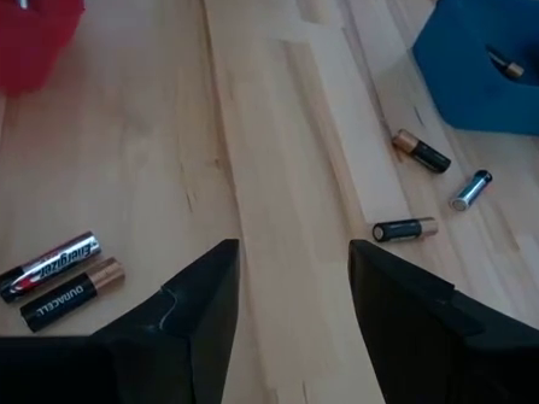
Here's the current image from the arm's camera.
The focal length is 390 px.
Sweeping your eyes right to left across the picture, which one do you see second, the red-and-black AA battery at (17, 282) or the silver battery at (464, 198)?
Answer: the red-and-black AA battery
In a mirrored copy of the camera image, which side of the red-and-black AA battery at (17, 282) would the silver battery at (464, 198) appear on: left or right?
Answer: left
Suppose the red-and-black AA battery at (17, 282) and the black AA battery at (403, 229) traded spots. Would the red-and-black AA battery at (17, 282) then be farther from the camera than the black AA battery at (403, 229)?
Answer: yes
With columns numbered from the right edge, is the column shift that would bring the black AA battery at (403, 229) to the centre positive or negative?
Answer: positive
